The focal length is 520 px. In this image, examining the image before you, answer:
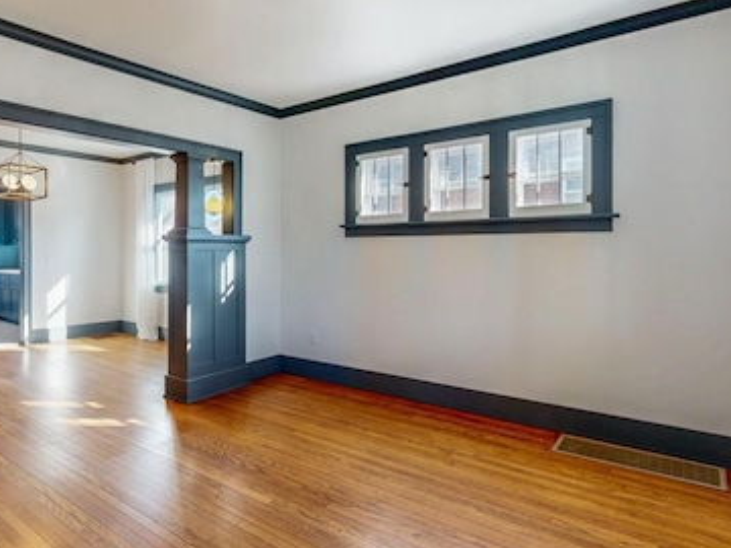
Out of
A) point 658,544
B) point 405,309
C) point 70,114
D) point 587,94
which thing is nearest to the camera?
point 658,544

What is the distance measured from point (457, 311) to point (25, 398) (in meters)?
3.61

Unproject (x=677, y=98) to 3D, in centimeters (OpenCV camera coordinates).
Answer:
(176, -104, 343)

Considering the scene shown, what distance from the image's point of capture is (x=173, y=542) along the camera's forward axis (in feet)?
7.15

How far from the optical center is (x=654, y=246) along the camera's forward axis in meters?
3.53

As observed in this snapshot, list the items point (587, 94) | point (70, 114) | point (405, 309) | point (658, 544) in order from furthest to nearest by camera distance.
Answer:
point (405, 309) → point (587, 94) → point (70, 114) → point (658, 544)

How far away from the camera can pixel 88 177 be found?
676cm

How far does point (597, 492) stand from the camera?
303 centimetres

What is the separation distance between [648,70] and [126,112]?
3410 mm

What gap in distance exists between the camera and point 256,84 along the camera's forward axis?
166 inches

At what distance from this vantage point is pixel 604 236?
3674 millimetres

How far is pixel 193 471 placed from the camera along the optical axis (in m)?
2.87

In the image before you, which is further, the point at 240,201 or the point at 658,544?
the point at 240,201

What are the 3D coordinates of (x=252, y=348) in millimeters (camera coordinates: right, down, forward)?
(-1104, 704, 4889)

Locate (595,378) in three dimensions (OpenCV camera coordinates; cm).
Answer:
(142, 66, 376)

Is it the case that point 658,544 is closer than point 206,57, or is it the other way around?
point 658,544

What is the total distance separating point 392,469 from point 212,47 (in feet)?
9.57

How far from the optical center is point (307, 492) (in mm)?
2765

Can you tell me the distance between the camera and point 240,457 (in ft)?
10.2

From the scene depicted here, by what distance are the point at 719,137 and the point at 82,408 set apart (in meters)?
4.57

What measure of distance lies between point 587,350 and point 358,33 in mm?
2534

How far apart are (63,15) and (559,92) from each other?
3.20m

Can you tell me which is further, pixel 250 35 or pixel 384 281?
pixel 384 281
